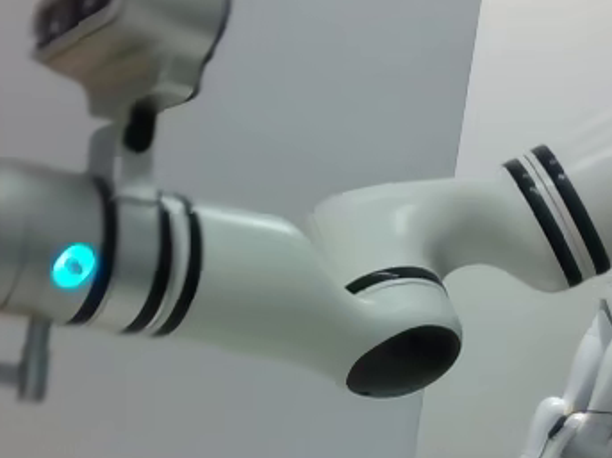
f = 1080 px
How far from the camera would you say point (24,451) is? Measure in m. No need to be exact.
0.85 m.

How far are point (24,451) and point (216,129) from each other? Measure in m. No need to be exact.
0.30 m.

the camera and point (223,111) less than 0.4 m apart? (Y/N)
N.

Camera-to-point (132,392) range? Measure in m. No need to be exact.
0.85 m.

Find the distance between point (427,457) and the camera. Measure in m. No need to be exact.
2.36 m.

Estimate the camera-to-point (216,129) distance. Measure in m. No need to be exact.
0.86 m.

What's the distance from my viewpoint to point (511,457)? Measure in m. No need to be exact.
2.35 m.

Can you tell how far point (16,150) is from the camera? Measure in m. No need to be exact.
0.88 m.

